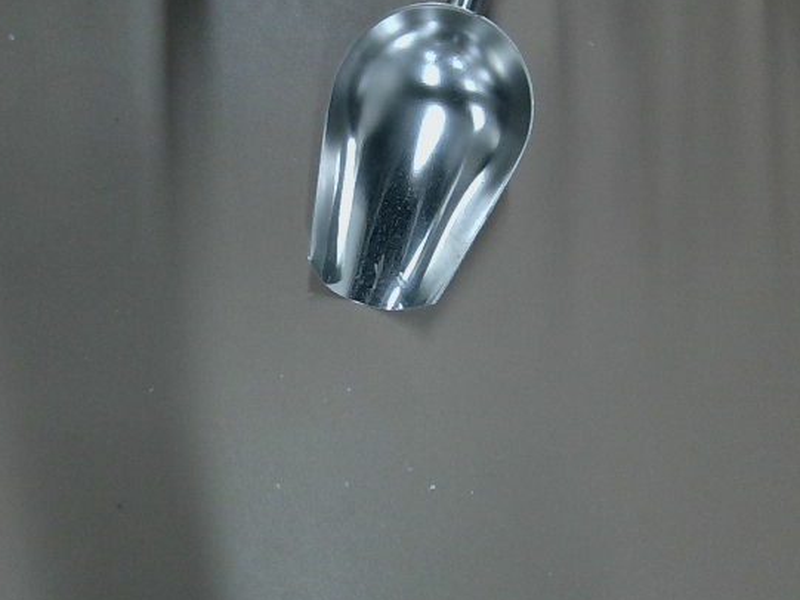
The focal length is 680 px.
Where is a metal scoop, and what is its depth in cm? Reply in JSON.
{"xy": [429, 121], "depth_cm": 33.2}
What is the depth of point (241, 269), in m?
0.355
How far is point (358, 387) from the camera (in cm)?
36.2
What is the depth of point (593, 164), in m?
0.372
